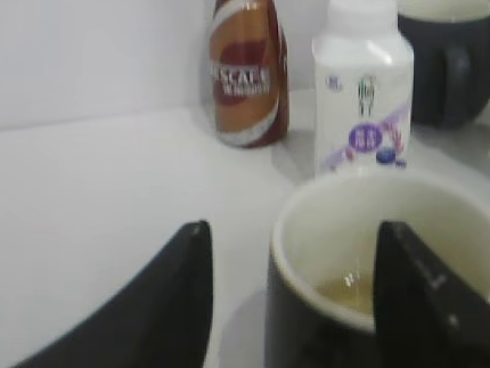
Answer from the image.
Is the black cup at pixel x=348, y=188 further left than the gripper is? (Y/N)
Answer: N
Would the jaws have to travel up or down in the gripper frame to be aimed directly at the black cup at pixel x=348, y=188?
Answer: down
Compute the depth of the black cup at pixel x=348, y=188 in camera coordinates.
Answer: approx. 21.5 cm
